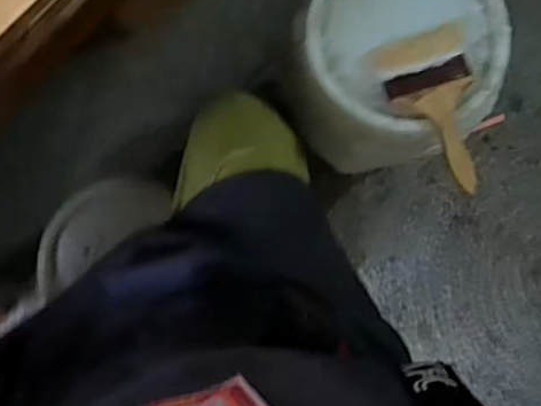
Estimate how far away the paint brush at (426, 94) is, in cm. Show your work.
Edge pixels: (415, 34), (468, 194)
True size across the view ≈ 20.2 cm
Apparent size = √((468 − 415)² + (194 − 34)²) = 169 px
Focal length ≈ 670 px
Depth = focal length × true size / apparent size = 670 × 20.2 / 169 = 80.1 cm
